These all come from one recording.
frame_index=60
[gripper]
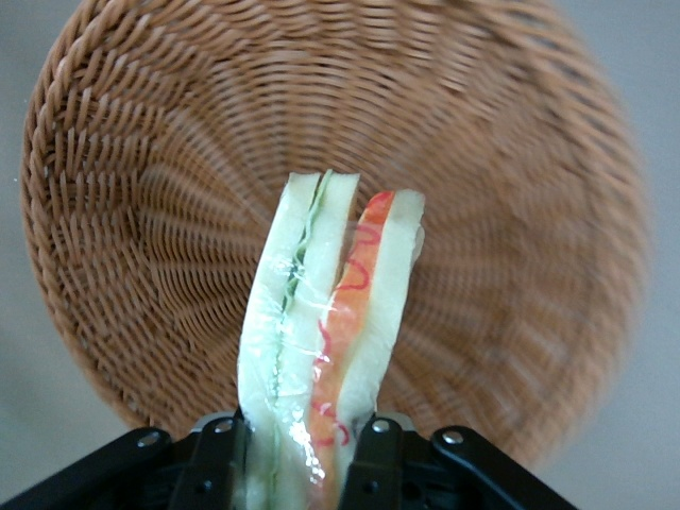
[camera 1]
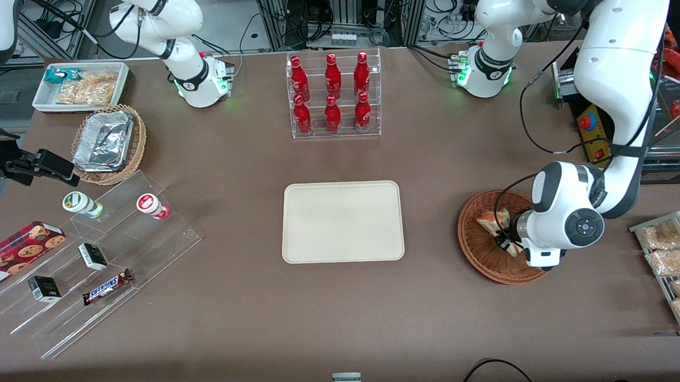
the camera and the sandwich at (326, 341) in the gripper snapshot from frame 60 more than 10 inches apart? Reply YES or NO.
NO.

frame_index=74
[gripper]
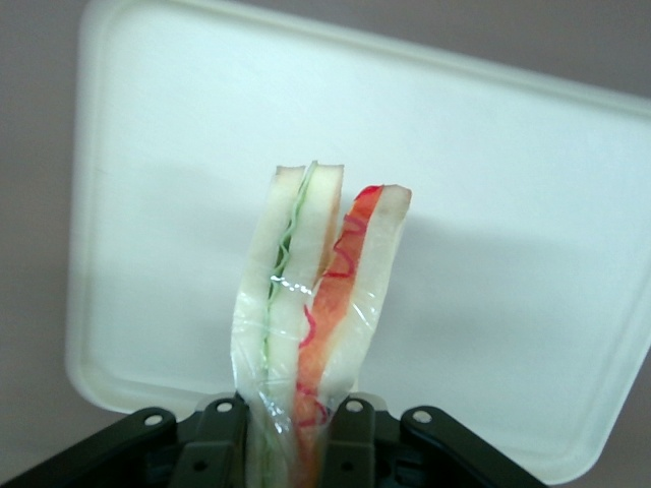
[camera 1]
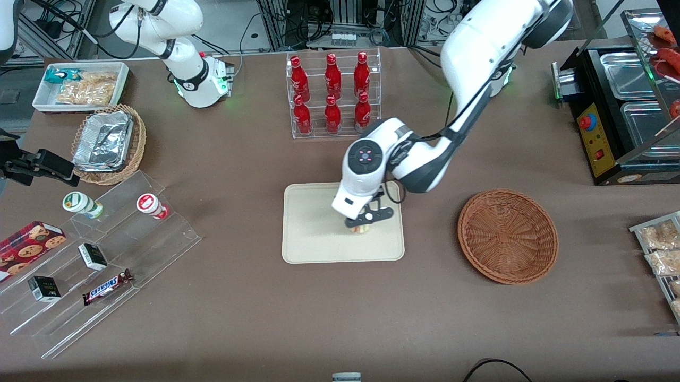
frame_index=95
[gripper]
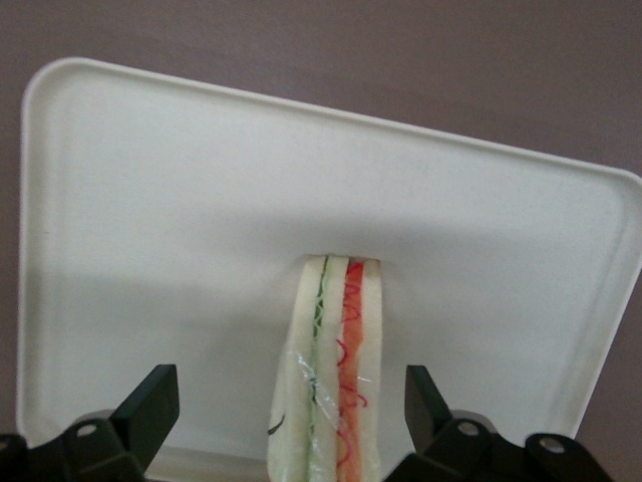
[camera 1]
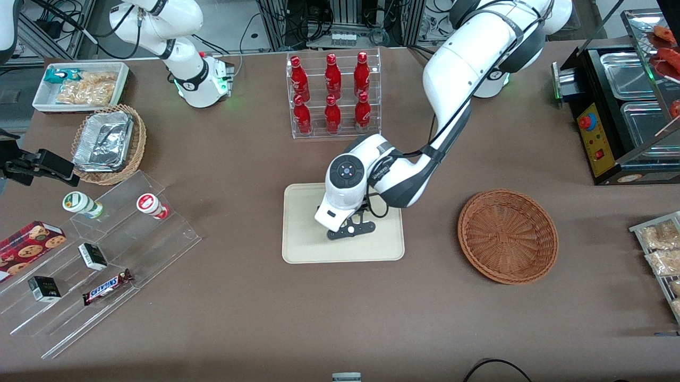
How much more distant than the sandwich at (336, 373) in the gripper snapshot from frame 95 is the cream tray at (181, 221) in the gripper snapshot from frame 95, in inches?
Approximately 2 inches.

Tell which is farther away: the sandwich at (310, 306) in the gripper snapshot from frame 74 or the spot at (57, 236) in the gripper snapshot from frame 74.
The spot at (57, 236) in the gripper snapshot from frame 74.

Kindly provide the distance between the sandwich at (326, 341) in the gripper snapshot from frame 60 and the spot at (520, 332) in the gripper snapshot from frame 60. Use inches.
Approximately 5 inches.

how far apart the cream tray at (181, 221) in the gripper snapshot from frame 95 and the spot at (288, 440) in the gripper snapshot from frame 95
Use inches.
Approximately 5 inches.

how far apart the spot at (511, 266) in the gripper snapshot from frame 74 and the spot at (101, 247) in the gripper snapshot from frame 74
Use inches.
Approximately 11 inches.

